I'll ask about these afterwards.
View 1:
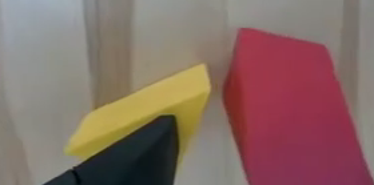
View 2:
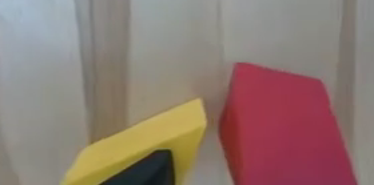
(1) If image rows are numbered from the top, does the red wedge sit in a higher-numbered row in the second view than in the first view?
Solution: Yes.
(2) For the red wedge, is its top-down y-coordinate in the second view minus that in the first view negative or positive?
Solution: Positive.
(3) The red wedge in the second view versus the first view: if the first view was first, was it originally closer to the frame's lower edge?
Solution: No.
